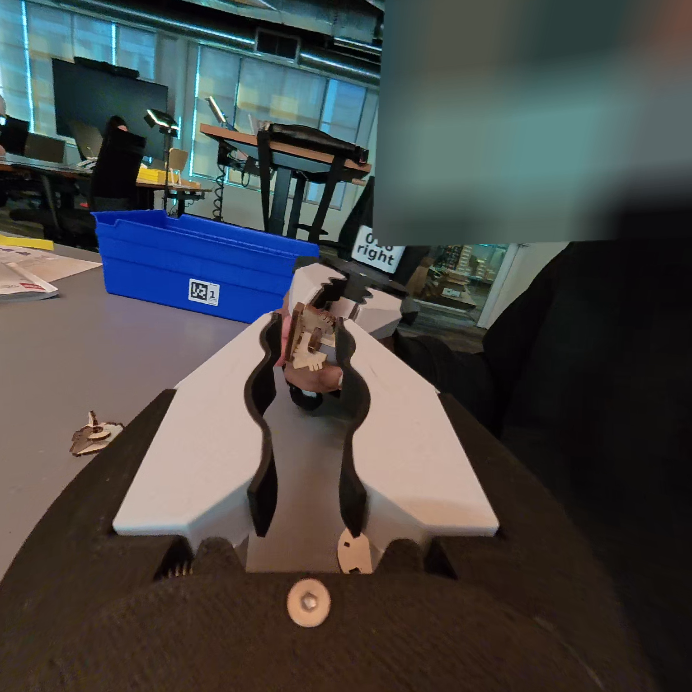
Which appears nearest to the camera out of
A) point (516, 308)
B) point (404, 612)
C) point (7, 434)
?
point (404, 612)

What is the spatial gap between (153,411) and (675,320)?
0.896ft

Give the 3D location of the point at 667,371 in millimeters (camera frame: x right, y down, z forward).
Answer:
(177, 15, 219)

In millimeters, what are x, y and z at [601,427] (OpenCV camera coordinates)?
(156, 52, 240)

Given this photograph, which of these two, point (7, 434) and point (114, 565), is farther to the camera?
point (7, 434)

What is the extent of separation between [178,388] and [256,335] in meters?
0.032

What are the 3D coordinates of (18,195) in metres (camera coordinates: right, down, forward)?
(-2.347, -1.071, 2.423)

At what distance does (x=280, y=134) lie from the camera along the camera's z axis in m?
1.509

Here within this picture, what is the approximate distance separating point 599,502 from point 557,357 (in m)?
0.105

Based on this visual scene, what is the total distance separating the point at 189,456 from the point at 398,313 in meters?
0.167

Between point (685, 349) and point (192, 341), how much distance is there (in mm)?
405

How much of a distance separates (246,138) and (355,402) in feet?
5.714

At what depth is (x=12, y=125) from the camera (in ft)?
12.792

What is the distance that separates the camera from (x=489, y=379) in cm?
38.5

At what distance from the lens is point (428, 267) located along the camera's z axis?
490.9 centimetres

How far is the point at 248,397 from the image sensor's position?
9.0cm

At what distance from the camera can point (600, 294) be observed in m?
0.271

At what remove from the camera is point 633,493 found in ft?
0.691

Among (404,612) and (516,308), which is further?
(516,308)

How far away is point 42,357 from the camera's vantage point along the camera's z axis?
0.296 meters

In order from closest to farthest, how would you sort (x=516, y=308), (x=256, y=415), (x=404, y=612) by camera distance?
(x=404, y=612) < (x=256, y=415) < (x=516, y=308)

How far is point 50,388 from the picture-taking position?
0.262m
